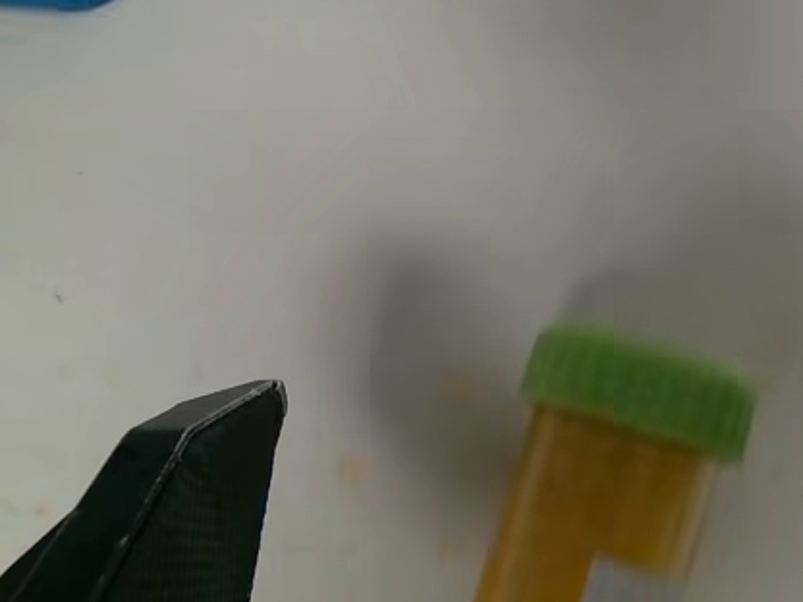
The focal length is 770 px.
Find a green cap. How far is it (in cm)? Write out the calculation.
Pixel: (664, 394)
Opposite edges: (530, 354), (749, 419)
Apparent size = √((749 - 530)² + (419 - 354)²) = 228 px
Actual size ≈ 3.3 cm
Distance = focal length × actual size / apparent size = 770 × 3.3 / 228 = 11.1 cm
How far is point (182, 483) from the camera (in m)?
0.070
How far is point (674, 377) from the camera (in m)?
0.109
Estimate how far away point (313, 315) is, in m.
0.129
